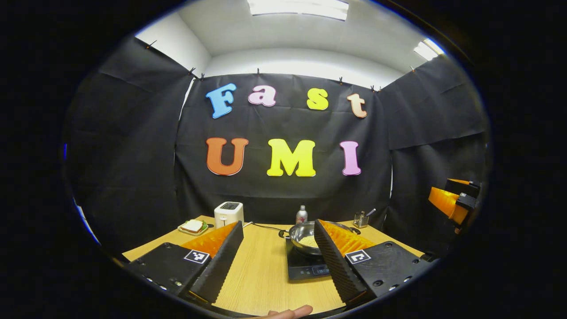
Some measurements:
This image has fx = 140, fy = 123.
The distance from the camera to the pot near (305, 237) is 527 mm.
Between the induction cooktop near (305, 266) and the toaster near (228, 213), the one that comes first in depth is the induction cooktop.
The bottle near (301, 214) has a depth from the camera of 695 mm.
Point (375, 226) has a depth from the camera of 828 mm.
